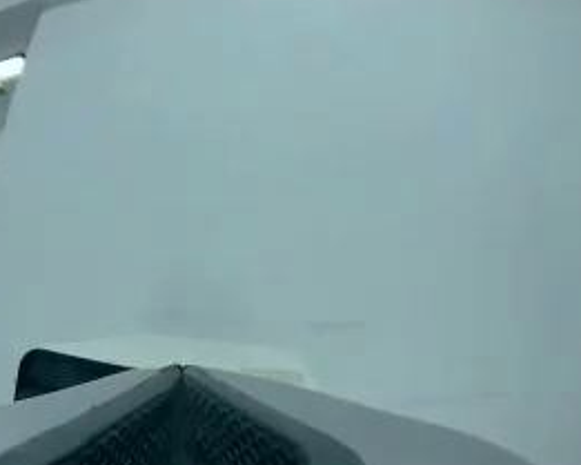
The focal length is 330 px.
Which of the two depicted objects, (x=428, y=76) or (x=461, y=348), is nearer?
(x=461, y=348)

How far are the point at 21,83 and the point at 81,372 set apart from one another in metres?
1.149

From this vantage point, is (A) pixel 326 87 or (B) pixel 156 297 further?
(A) pixel 326 87

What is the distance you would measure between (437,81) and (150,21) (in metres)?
0.853

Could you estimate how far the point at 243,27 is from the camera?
861 millimetres

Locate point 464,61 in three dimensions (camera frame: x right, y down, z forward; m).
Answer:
(0.489, -0.441, 0.848)

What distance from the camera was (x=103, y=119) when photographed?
797mm

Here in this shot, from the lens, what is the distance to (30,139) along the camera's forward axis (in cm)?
78.5

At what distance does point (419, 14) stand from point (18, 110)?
50.43 inches

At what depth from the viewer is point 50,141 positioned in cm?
78.3

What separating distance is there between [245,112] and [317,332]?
539 millimetres

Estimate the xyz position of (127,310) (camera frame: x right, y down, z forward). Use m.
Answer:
(-0.362, 0.187, 0.699)

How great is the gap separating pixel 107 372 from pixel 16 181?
89.0cm

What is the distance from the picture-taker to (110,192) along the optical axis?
2.477ft

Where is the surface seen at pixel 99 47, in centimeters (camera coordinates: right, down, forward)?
(-57.7, -59.7, 85.1)

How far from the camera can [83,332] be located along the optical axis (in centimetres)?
68.3

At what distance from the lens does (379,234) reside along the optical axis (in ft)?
2.461

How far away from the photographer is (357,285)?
0.727 meters

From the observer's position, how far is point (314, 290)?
723 millimetres

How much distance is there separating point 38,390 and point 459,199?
834 mm

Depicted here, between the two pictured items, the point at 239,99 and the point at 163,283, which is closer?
the point at 163,283
